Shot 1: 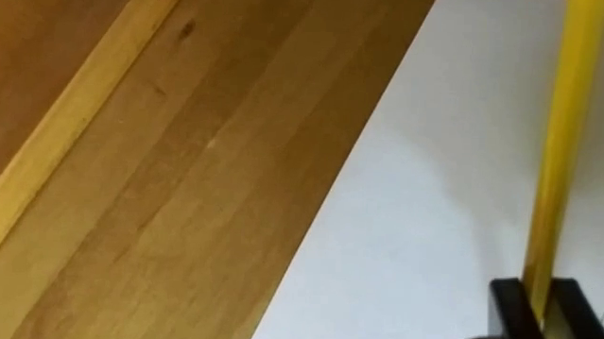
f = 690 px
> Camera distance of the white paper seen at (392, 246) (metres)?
~0.234 m
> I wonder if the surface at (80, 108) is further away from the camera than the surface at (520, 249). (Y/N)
Y
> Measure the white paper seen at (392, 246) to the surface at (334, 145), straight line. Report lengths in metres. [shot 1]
~0.049 m
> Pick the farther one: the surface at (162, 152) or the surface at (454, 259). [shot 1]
the surface at (162, 152)
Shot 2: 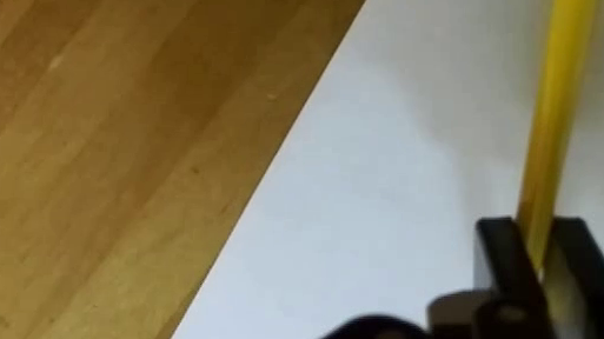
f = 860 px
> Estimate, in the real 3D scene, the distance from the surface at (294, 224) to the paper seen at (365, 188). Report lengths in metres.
~0.022 m
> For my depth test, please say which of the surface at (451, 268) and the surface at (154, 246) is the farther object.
the surface at (154, 246)
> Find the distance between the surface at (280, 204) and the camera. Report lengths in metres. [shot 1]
~0.265 m
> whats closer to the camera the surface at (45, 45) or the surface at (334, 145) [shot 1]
the surface at (334, 145)
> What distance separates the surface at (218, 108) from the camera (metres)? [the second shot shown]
~0.260 m
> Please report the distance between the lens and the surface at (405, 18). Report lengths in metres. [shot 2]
~0.242 m
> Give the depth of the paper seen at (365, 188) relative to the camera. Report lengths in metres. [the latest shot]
~0.231 m
